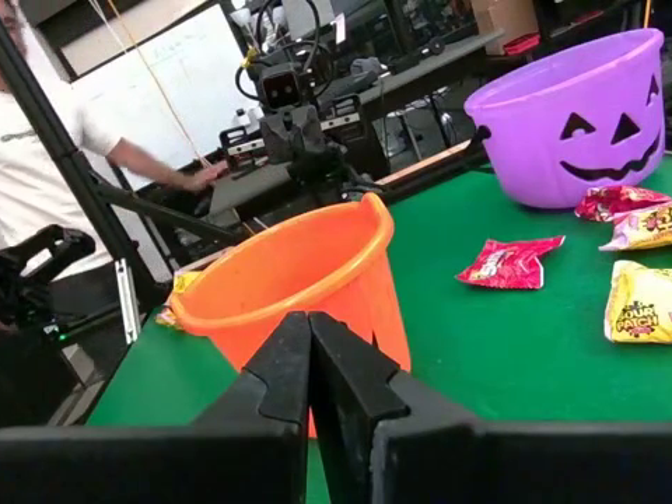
Query: If the arm jogs its gripper a bit to the right in the camera image, does that move it away from or toward the red packet at pixel (506,268)?
Result: toward
Query: Would an arrow drawn from the gripper pointing toward the yellow crinkly candy packet at pixel (658,303) aim to the left or right?
Result: right
Query: A card covers exactly one half of the image, right or left. Which half must it be if the red packet at pixel (506,268) is hidden?
Result: right
